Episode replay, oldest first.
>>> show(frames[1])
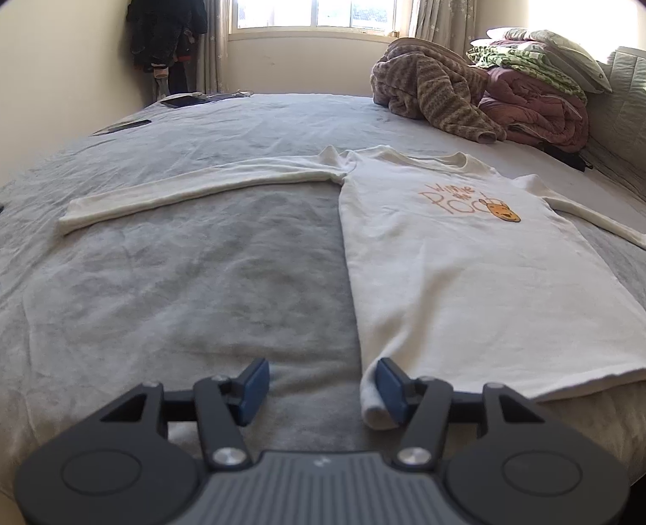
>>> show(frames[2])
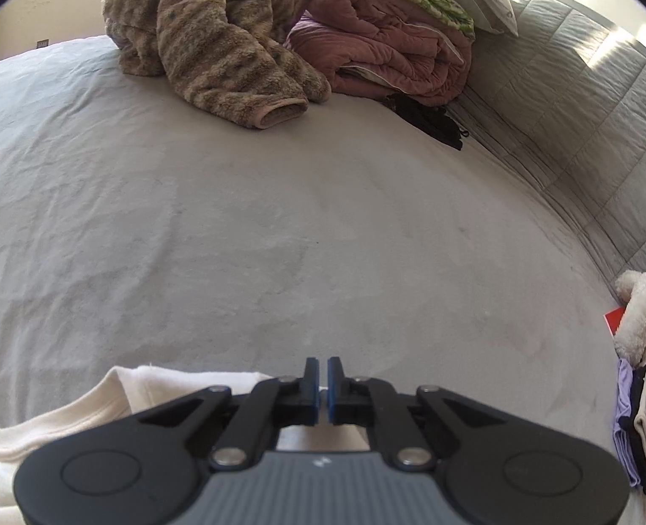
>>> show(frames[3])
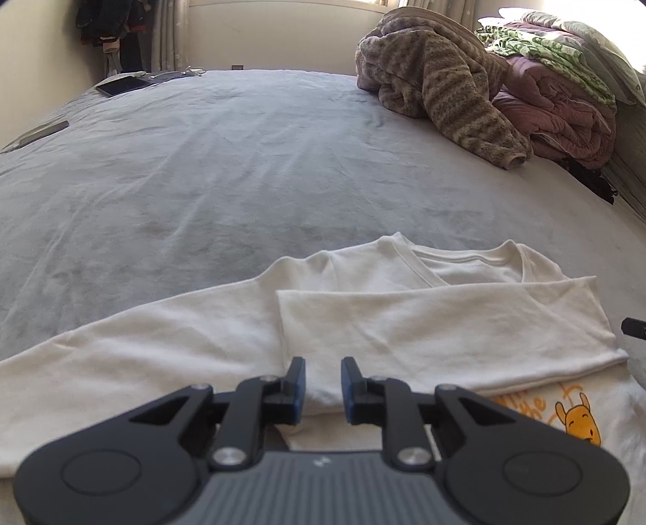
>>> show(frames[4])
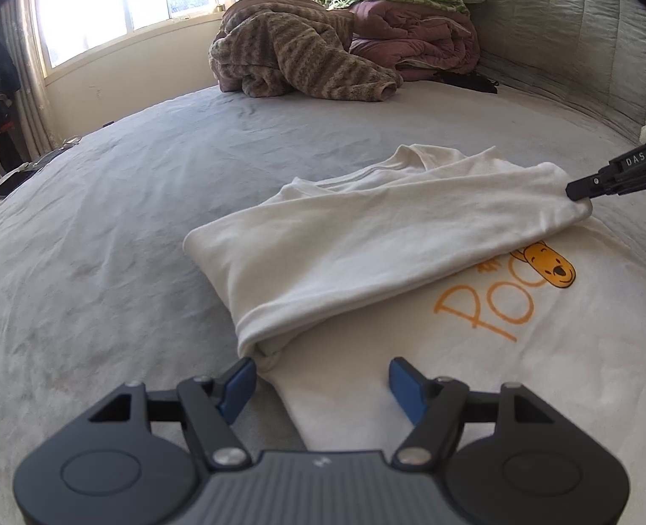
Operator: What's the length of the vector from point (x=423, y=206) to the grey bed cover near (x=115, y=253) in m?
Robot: 0.286m
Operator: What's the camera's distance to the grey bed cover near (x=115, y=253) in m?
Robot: 0.258m
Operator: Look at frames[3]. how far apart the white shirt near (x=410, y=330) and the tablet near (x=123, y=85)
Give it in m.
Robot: 1.303m
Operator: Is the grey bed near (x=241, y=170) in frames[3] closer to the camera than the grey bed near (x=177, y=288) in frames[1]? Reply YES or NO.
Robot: NO
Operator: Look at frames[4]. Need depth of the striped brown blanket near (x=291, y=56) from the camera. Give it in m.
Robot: 0.623m
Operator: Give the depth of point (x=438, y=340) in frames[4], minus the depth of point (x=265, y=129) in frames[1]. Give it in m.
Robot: -0.493m
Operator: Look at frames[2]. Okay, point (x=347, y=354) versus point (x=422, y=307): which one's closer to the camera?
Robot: Point (x=347, y=354)
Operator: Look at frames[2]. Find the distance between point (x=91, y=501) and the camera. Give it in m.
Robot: 0.034m
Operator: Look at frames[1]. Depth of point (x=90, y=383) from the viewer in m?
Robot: 0.139m
